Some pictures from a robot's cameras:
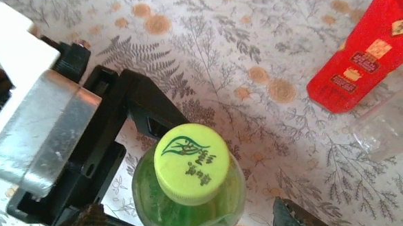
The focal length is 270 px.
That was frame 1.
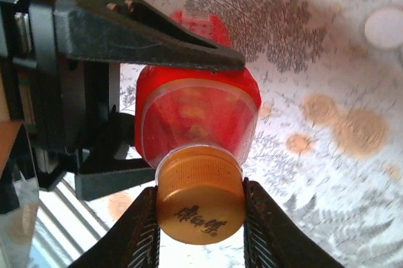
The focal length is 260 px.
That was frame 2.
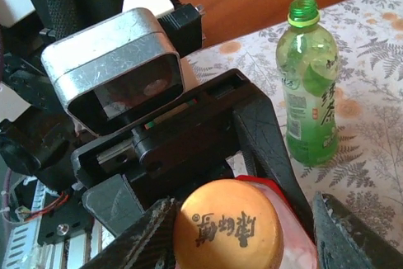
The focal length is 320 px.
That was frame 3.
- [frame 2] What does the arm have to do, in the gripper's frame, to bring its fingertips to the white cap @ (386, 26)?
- 17.7 cm right, 3.2 cm up and 18.0 cm forward in the hand's frame.
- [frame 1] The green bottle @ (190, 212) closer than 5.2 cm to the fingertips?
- yes
